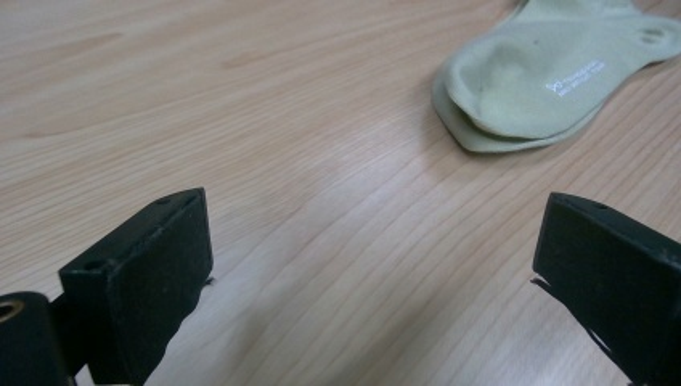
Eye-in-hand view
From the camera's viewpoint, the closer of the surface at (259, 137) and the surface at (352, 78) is the surface at (259, 137).
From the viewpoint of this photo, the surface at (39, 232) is 0.128 m away.
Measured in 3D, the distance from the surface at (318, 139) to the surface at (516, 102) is 0.103 m.
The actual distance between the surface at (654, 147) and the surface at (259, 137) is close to 0.197 m.
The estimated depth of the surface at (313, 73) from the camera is 0.186 m.
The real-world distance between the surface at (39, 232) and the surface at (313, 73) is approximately 0.138 m.
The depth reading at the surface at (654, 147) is 0.175 m.
